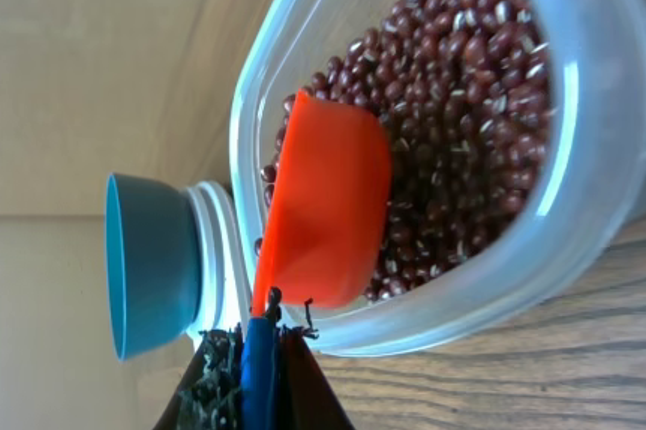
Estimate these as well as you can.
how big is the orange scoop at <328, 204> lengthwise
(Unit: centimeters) 5.3 cm
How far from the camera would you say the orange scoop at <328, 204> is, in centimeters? 12.2 cm
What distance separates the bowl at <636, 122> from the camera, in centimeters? 7.2 cm
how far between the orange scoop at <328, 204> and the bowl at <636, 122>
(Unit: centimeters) 6.6 cm
